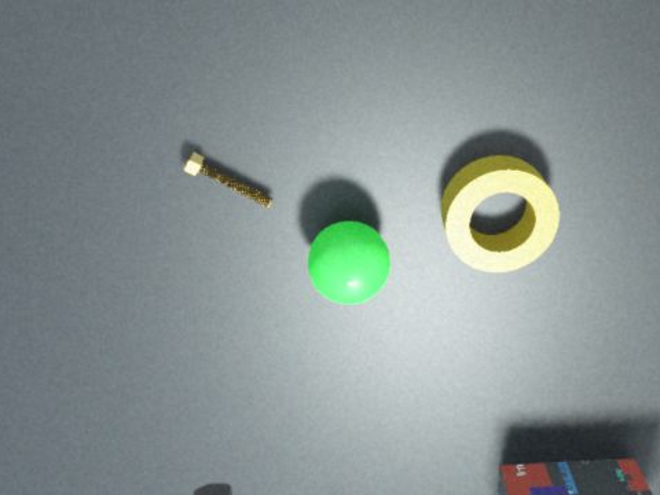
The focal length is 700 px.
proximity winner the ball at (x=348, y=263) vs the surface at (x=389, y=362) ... ball at (x=348, y=263)
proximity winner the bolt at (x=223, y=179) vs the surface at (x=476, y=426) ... bolt at (x=223, y=179)
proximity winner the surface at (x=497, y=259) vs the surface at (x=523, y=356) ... surface at (x=497, y=259)
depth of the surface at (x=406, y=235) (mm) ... 351
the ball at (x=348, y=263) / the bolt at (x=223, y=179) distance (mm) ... 72
